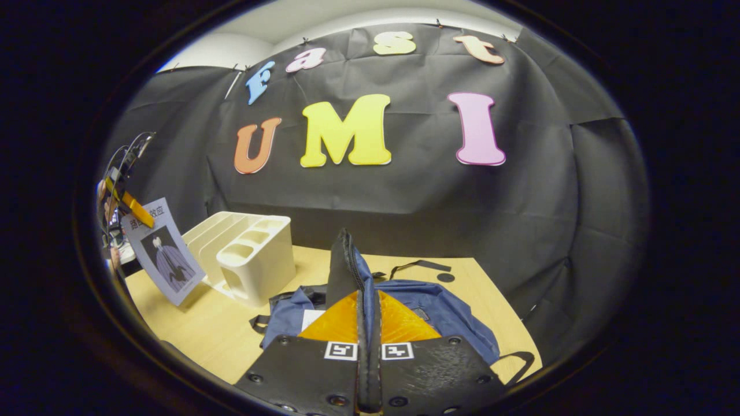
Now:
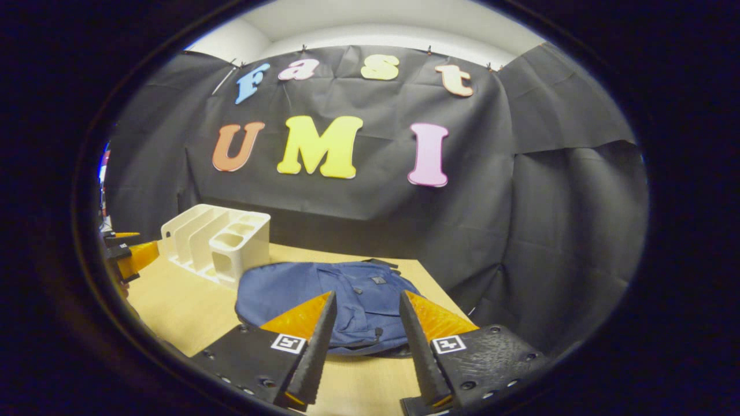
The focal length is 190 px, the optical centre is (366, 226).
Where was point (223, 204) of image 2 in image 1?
[248, 209]
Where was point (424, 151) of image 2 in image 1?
[470, 124]
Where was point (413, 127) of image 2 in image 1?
[451, 97]
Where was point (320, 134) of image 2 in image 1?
[343, 118]
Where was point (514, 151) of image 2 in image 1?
[568, 121]
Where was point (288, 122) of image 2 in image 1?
[305, 112]
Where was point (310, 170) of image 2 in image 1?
[337, 159]
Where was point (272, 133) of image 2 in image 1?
[290, 127]
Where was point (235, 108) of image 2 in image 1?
[249, 109]
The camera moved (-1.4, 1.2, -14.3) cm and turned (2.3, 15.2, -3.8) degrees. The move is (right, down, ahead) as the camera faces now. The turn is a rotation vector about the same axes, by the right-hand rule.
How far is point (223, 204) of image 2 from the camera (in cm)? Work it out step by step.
Same point in image 1: (248, 209)
Lens distortion: too large to triangulate
Depth by eye ~ 76.7 cm
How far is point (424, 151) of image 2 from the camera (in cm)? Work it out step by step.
Same point in image 1: (470, 124)
Lens distortion: too large to triangulate
Depth by eye ~ 66.5 cm
